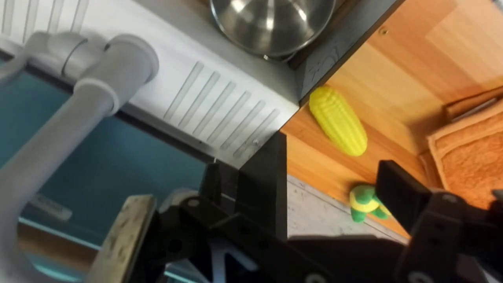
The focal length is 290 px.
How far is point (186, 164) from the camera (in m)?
0.272
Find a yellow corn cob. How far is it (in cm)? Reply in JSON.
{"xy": [338, 120], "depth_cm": 26.8}
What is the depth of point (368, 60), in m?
0.261
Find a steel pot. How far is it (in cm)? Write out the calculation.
Position in the image: (275, 25)
Opposite edges: (219, 30), (323, 30)
Apparent size = 323 - 219 = 104 px
Physical size ≈ 10.3 cm
Distance from the camera = focal length · physical size / apparent size = 290 · 10.3 / 104 = 28.7 cm
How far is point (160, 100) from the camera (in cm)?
30.4
